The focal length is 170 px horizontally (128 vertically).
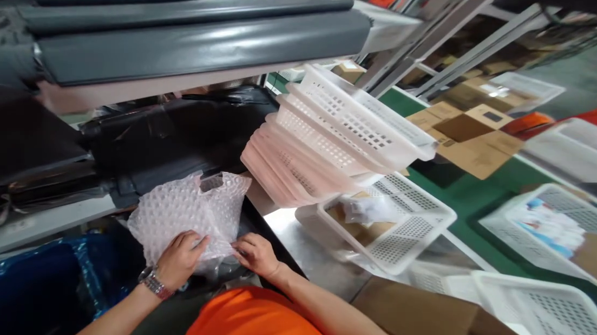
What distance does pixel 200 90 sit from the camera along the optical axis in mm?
856

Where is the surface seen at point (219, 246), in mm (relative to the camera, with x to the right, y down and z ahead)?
(-187, 261, 384)

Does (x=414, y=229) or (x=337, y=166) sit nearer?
(x=337, y=166)

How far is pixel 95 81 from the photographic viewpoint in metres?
0.143

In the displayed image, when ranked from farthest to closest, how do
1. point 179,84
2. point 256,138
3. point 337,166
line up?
point 256,138
point 337,166
point 179,84

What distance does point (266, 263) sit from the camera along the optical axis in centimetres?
39.1

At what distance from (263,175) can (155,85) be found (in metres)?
0.403

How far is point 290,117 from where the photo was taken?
411 mm

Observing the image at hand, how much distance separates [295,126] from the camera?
1.342 ft

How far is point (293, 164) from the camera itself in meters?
0.462

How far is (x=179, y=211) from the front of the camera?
415 millimetres

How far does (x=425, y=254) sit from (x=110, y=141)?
1456 millimetres

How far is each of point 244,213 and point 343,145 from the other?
22.92 inches

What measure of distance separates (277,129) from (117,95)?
12.77 inches

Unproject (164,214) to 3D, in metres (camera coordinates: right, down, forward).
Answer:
(-0.382, 0.189, 0.408)

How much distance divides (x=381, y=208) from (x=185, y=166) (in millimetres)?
815

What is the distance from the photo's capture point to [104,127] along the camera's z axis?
534 mm

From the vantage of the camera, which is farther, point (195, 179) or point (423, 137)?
point (423, 137)

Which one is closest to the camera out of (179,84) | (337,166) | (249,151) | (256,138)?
(179,84)

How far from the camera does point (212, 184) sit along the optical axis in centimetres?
73.6

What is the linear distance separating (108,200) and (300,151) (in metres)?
0.723

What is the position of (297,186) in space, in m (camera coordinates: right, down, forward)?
(-0.005, 0.066, 0.458)

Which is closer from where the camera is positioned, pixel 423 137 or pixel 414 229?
pixel 423 137
